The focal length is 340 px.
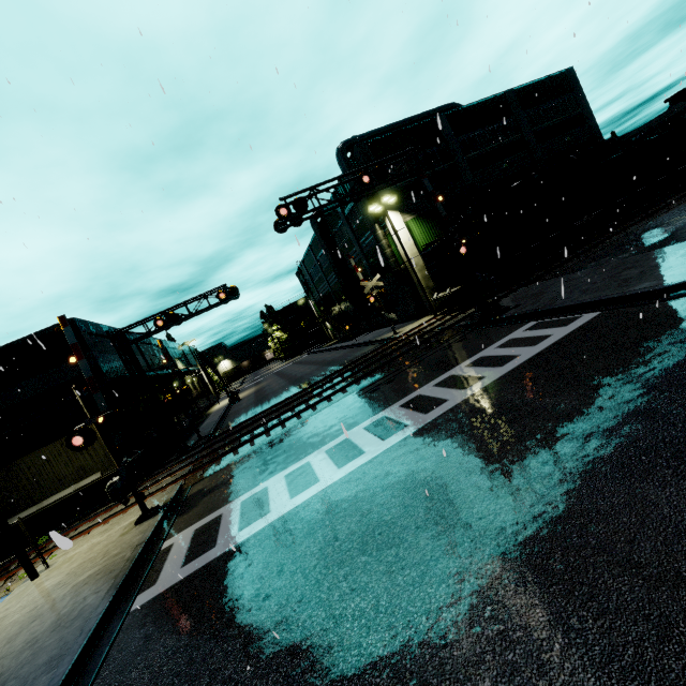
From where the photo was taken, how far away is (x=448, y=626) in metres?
3.67

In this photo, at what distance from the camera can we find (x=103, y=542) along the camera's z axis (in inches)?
460

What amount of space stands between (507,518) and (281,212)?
44.1ft

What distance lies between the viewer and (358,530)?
19.8ft

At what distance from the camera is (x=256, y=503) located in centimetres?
934

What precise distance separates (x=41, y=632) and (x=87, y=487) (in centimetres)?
1211

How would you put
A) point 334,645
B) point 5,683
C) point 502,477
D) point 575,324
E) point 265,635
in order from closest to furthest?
point 334,645 → point 265,635 → point 502,477 → point 5,683 → point 575,324

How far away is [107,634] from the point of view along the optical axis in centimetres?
657

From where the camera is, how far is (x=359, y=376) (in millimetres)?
17375

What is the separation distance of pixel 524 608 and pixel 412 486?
3103mm

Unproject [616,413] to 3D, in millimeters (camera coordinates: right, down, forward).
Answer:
(4544, 1165, 5691)

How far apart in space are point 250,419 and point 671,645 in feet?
70.1

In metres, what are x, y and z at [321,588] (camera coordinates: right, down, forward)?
(-0.33, 3.66, 5.10)

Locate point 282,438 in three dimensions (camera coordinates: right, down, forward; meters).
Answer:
(-2.58, 4.09, 14.61)

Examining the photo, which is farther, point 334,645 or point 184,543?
point 184,543

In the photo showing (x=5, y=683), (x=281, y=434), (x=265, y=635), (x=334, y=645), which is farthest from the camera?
(x=281, y=434)

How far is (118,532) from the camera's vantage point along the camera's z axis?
12055mm

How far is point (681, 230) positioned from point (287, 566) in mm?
22670

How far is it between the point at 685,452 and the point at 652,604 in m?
2.26

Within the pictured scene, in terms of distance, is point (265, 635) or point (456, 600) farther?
point (265, 635)

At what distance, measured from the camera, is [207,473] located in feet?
48.1

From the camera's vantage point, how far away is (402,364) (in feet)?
56.3

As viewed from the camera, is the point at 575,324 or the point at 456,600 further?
the point at 575,324
